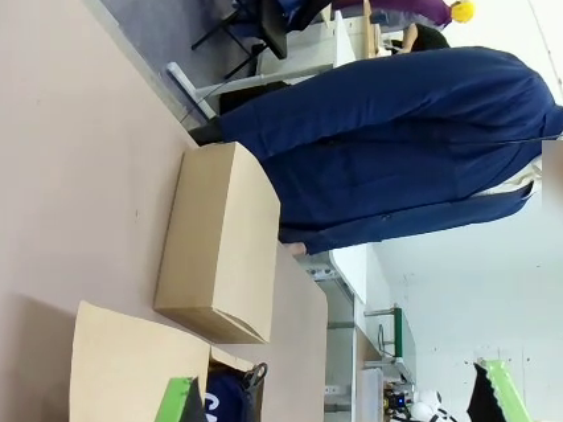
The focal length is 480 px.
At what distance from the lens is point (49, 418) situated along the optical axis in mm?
391

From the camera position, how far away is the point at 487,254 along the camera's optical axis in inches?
137.70

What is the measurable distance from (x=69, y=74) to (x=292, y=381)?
805 mm

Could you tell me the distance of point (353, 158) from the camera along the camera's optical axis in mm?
903

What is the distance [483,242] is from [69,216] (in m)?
3.46

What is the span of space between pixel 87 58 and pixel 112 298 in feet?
0.90

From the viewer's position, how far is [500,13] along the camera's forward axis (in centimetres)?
251.8

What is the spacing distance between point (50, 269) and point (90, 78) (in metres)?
0.22

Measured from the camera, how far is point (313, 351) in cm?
118.5

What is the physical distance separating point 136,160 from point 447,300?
3346mm

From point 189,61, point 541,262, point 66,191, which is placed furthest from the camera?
point 541,262

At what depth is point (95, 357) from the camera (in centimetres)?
37.4

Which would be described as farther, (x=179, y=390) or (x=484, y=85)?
(x=484, y=85)

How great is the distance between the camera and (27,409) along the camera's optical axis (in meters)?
0.37

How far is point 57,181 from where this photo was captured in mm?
453

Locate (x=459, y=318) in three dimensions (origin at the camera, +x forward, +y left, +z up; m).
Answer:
(3.384, -1.340, -0.796)

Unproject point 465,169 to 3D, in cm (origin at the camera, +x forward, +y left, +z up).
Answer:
(86.1, -34.7, 8.2)

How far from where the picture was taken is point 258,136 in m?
0.90

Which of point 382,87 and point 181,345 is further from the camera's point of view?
point 382,87

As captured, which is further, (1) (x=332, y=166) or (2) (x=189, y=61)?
(2) (x=189, y=61)

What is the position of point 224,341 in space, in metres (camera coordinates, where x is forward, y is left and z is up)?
(0.709, 0.089, -0.198)

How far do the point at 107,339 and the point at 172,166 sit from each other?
1.060 feet

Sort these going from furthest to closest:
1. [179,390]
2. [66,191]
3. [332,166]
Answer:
[332,166]
[66,191]
[179,390]
